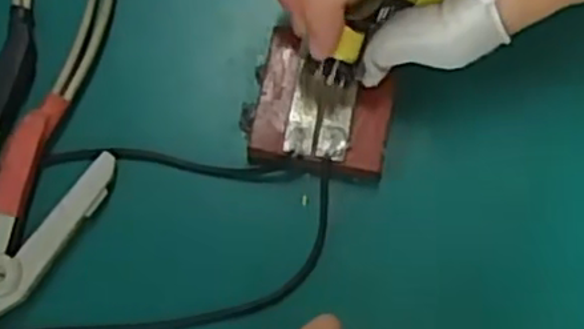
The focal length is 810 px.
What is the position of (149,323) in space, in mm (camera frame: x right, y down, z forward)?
(-50, 56, 285)

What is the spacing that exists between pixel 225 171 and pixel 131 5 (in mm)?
76

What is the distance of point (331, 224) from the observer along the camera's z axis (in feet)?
0.97

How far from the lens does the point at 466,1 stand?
0.27 m

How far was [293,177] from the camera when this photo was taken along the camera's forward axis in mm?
299

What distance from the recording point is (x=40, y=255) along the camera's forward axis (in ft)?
0.92

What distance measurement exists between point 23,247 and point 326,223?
10.8 cm

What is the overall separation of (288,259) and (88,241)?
0.07 meters

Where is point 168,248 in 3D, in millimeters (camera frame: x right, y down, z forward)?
(-45, 31, 294)

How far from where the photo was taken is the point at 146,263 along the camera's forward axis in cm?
29.2

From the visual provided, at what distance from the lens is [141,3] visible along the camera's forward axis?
1.037ft

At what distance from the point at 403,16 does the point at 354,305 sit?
102mm

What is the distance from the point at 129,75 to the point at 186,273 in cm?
8.0

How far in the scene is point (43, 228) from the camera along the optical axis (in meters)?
0.28

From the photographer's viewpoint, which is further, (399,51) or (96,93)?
(96,93)

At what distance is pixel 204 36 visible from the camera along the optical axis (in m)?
0.32

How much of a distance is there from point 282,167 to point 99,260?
7.5cm

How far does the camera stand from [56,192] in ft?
0.97

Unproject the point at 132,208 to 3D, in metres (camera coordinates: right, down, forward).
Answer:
(-0.059, 0.016, 0.296)

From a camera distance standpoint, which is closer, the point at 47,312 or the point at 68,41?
the point at 47,312
